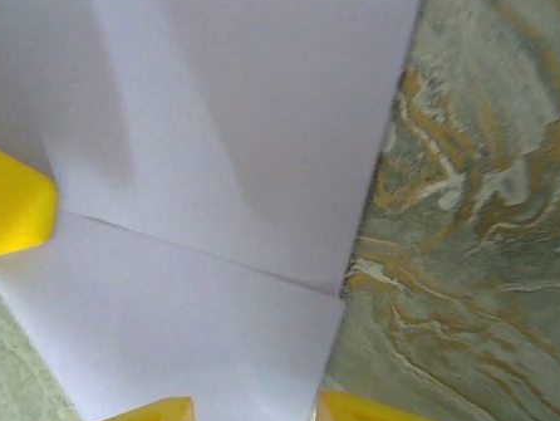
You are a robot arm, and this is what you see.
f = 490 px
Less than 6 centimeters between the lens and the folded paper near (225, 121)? no
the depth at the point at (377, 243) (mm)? 110 millimeters
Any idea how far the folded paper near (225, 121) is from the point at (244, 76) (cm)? 1.2 centimeters
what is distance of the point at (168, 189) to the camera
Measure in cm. 13.1 centimeters
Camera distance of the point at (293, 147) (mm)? 117 millimeters
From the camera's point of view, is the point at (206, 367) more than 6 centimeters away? yes
